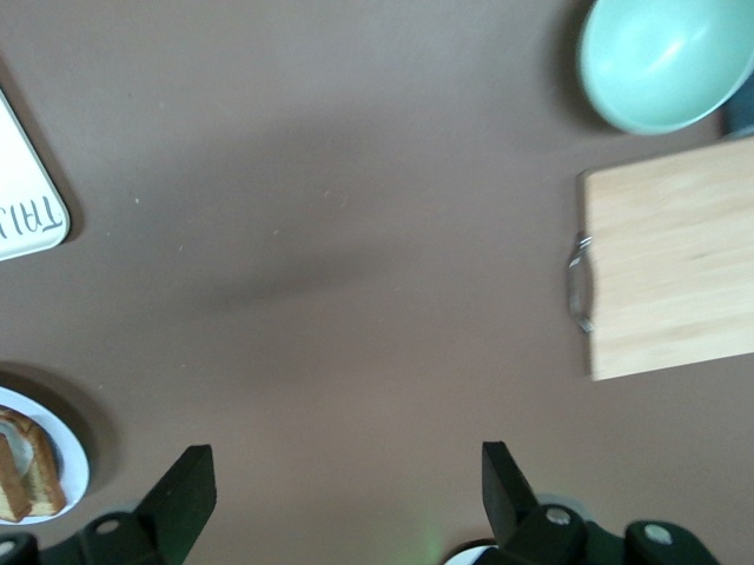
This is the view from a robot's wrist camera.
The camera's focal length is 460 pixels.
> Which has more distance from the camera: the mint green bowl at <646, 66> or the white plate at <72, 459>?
The white plate.
